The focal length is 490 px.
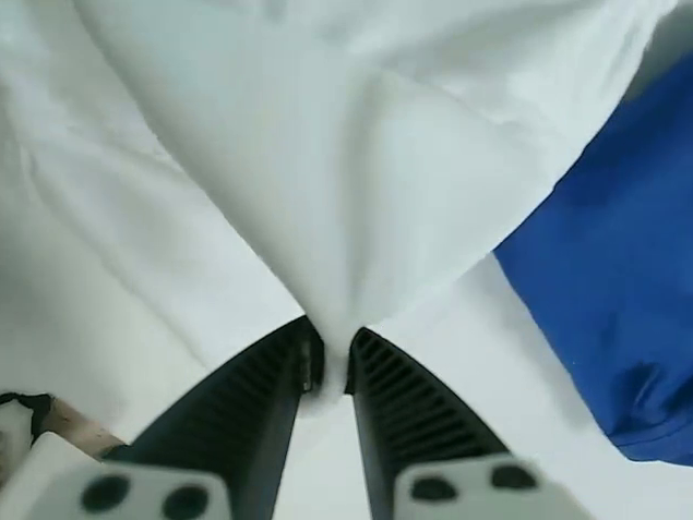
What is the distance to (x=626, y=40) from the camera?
0.184 meters

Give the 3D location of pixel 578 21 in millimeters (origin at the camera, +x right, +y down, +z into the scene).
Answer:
(84, -86, 176)

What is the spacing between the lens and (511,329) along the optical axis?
8.80 inches

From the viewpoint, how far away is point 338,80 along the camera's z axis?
17.8cm

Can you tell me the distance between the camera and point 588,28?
0.177 metres

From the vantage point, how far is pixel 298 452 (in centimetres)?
23.7

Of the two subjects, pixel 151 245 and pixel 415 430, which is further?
pixel 151 245

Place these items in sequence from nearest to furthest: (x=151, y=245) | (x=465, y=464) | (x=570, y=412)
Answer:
(x=465, y=464) < (x=151, y=245) < (x=570, y=412)

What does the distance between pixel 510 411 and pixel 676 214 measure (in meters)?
0.116

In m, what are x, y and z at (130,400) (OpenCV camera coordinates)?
(-0.096, 0.063, 0.222)

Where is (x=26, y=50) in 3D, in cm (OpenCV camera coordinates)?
(-11.4, -7.5, 17.7)

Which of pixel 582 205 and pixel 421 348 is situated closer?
pixel 582 205

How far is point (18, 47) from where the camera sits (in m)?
0.177

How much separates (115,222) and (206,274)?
40mm

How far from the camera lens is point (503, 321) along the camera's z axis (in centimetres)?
22.2

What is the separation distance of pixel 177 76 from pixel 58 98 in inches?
1.92

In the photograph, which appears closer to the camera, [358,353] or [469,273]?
[358,353]

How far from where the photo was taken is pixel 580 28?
0.580ft

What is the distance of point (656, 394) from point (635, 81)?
130 millimetres

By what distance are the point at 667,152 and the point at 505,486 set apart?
0.148 m

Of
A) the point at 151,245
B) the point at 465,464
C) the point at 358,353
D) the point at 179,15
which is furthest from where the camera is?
the point at 151,245

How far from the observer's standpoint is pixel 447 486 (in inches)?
2.94

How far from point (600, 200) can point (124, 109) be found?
6.91 inches
